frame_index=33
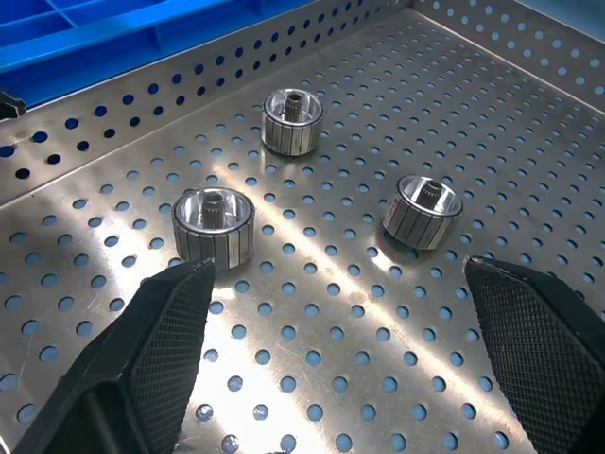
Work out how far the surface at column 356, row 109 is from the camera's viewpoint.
about 277 millimetres
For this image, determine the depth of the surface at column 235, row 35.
about 240 millimetres
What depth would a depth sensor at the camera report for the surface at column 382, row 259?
about 207 millimetres
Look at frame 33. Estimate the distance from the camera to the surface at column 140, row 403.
about 60 millimetres
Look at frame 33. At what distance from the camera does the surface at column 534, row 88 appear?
about 326 millimetres
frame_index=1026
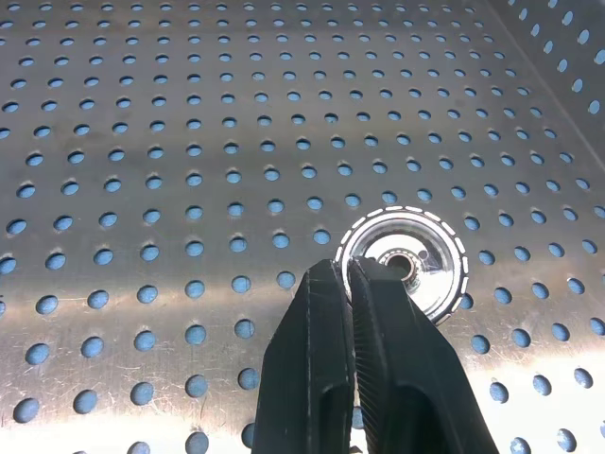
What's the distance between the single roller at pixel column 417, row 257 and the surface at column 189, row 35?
about 203 millimetres
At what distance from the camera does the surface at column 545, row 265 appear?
about 174 millimetres
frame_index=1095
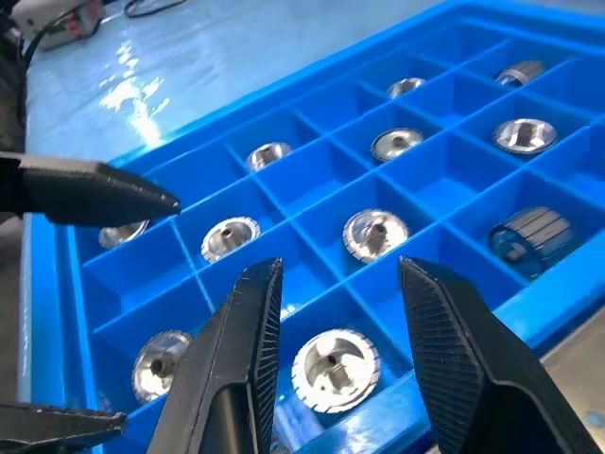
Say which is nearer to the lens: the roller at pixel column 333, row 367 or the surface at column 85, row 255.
the roller at pixel column 333, row 367
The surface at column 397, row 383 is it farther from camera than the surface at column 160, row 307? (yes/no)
no
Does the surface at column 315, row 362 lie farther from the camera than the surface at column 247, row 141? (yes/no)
no
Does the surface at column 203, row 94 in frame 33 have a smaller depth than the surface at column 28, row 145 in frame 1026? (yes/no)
no
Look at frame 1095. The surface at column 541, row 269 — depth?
about 165 millimetres
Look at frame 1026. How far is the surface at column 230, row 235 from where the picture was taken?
about 165 millimetres
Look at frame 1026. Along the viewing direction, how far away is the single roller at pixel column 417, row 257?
about 114 millimetres
